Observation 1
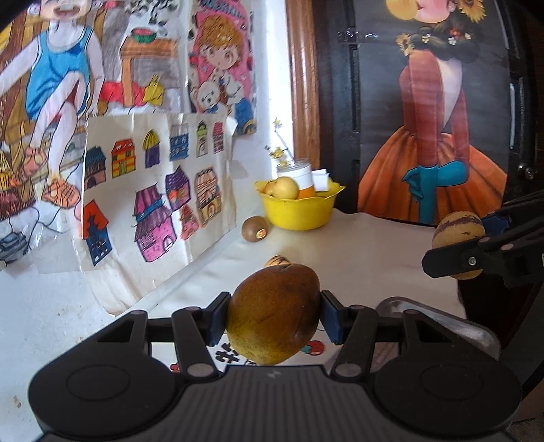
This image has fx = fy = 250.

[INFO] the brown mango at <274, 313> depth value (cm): 12
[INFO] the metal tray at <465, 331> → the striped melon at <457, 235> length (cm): 25
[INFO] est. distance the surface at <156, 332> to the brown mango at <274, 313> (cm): 5
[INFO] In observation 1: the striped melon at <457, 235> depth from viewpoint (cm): 13
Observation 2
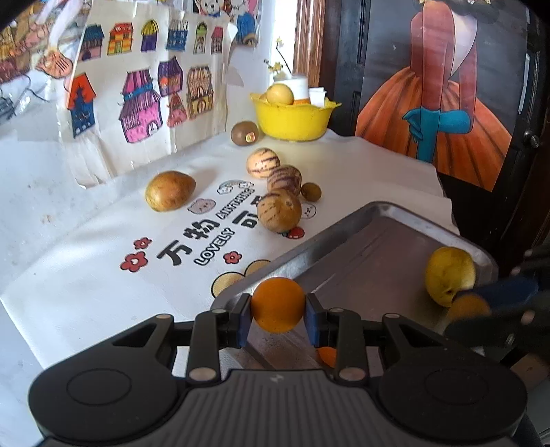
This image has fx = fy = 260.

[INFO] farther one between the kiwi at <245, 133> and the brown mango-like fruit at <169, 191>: kiwi
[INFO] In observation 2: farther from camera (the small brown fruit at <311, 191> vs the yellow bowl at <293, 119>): yellow bowl
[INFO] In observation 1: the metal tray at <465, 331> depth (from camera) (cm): 27
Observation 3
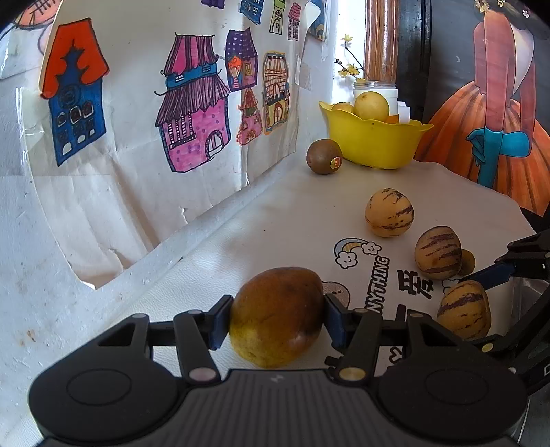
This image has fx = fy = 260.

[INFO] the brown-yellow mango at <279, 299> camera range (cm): 12
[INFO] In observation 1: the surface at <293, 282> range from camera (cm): 13
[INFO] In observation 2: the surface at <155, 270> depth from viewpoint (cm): 23
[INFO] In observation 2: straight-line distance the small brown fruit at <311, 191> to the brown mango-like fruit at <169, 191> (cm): 19
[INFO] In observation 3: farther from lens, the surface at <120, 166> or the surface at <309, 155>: surface at <309, 155>
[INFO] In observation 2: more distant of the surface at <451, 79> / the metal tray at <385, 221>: surface at <451, 79>
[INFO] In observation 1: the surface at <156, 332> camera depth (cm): 9
